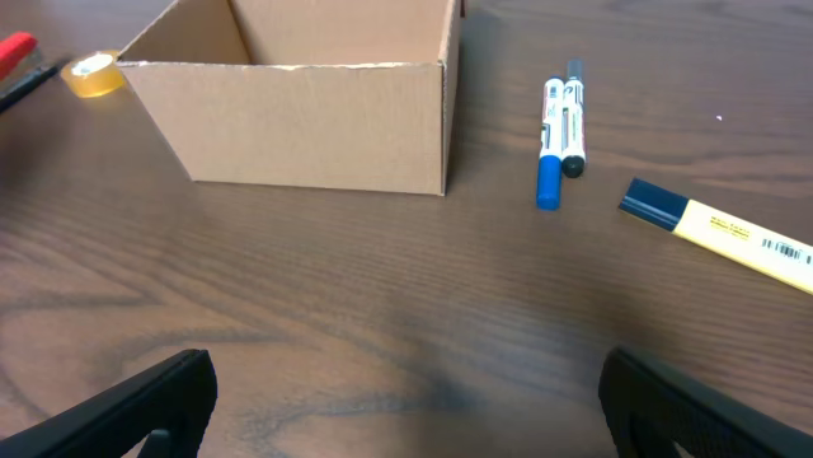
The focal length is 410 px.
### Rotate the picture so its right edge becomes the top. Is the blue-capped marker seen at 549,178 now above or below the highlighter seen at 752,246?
below

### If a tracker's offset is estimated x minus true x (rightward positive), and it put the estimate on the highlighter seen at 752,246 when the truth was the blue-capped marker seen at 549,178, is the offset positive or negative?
positive

